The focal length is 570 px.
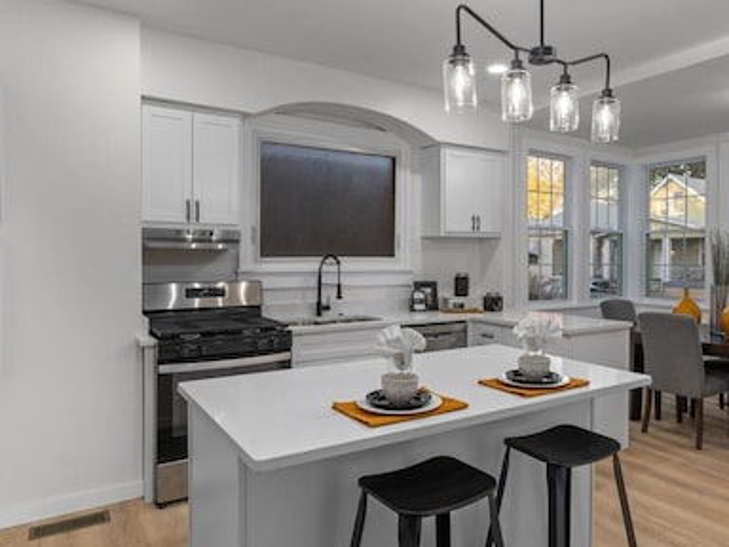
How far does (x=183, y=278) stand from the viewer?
385cm

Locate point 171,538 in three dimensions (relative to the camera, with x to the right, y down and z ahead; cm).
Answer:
(-90, 125, 284)

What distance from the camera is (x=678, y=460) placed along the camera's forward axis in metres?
3.55

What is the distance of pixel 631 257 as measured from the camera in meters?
5.92

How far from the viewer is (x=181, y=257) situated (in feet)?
12.6

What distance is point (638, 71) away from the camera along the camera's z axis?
3.62 m

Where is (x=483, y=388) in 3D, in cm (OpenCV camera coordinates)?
(43, 41, 201)

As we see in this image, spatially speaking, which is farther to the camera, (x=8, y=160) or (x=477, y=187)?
(x=477, y=187)

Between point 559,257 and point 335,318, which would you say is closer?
point 335,318

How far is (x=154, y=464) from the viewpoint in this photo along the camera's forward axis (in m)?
3.21

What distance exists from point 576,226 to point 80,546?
15.6 feet

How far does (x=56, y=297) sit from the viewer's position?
3114 millimetres

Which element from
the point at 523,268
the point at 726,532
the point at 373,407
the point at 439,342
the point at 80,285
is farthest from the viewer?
the point at 523,268

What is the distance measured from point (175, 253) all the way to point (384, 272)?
5.37 ft

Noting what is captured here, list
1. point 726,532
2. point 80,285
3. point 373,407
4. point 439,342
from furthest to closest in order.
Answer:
point 439,342, point 80,285, point 726,532, point 373,407

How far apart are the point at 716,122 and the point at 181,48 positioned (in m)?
4.30

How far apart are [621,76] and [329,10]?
207 cm

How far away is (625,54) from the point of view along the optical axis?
3438mm

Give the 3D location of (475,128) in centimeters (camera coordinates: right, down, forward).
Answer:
(94, -122, 466)

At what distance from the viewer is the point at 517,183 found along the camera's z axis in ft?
16.7

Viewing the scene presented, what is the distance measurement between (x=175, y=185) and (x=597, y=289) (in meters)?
4.39

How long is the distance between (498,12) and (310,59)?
1.39 m

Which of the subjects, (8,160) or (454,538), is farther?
(8,160)
